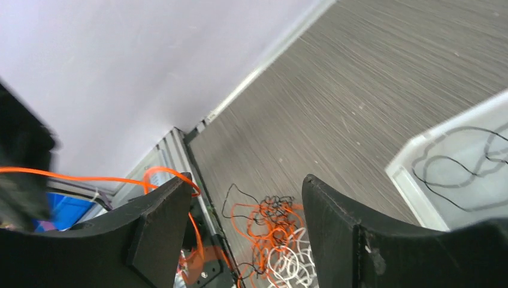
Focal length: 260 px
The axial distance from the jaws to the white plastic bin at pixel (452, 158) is 11.4 centimeters.
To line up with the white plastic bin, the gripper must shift right.
